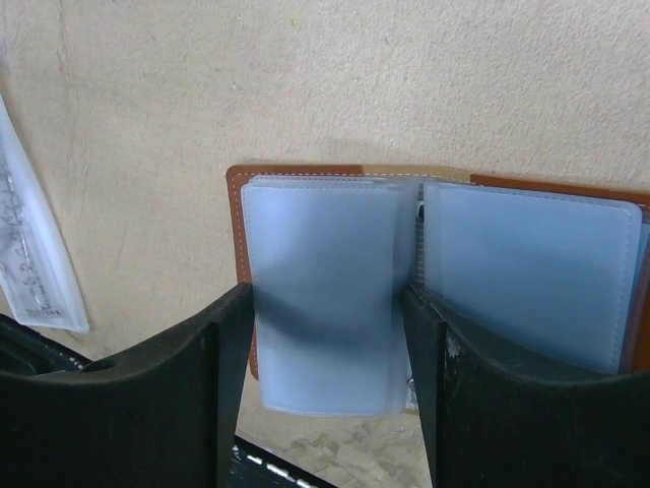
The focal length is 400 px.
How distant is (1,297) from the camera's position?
0.28 meters

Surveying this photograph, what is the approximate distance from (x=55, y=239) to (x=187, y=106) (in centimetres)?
13.3

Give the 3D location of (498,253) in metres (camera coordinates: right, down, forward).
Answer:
(0.052, 0.001, 0.125)

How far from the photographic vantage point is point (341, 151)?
148 mm

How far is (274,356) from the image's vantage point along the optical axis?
0.16 metres

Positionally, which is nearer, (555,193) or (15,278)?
(555,193)

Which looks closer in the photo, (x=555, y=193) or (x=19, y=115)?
(x=555, y=193)

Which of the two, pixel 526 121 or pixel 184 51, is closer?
pixel 526 121

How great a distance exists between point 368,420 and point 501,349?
11.5 centimetres

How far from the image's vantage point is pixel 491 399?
0.07m

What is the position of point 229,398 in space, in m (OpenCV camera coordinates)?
(-0.028, 0.041, 0.110)

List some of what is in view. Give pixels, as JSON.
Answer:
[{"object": "brown card holder", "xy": [238, 224]}]

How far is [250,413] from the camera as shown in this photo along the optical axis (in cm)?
21.5

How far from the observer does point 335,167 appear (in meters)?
0.15

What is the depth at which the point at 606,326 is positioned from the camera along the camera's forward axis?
122mm

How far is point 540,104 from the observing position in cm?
11.8

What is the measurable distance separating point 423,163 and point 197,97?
0.321 feet

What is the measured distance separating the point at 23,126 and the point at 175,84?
0.372 feet
